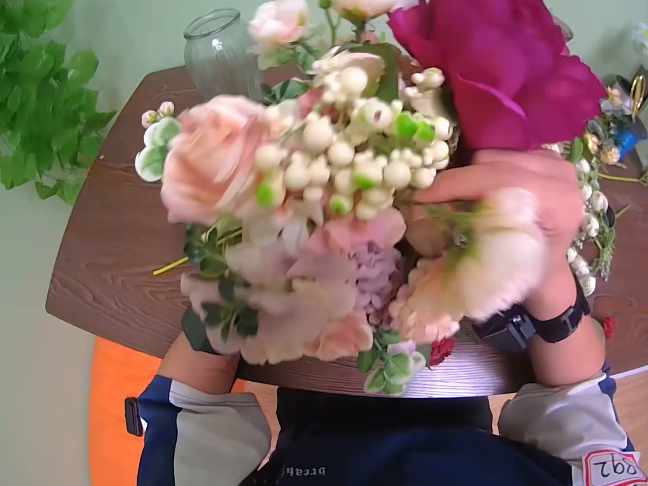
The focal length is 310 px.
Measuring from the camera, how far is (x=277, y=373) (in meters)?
0.329

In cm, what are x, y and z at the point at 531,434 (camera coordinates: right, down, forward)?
(21.5, 20.6, 22.6)

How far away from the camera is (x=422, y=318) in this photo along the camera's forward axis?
13.7 centimetres

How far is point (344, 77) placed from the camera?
97mm

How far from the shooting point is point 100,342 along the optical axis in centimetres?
67.8

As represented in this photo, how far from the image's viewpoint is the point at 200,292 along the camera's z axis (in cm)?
13.3

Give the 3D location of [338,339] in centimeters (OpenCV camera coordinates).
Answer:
(0.7, 4.9, 15.4)

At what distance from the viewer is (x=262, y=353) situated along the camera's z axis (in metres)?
0.146

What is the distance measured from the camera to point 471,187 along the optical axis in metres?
0.122

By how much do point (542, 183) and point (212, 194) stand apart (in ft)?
0.454

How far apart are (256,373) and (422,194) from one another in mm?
282

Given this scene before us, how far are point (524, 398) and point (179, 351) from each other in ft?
1.267

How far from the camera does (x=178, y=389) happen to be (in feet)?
0.891

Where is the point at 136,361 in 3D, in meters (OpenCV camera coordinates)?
(-0.491, 0.307, 0.659)

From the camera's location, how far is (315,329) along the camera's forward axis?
13.6 cm
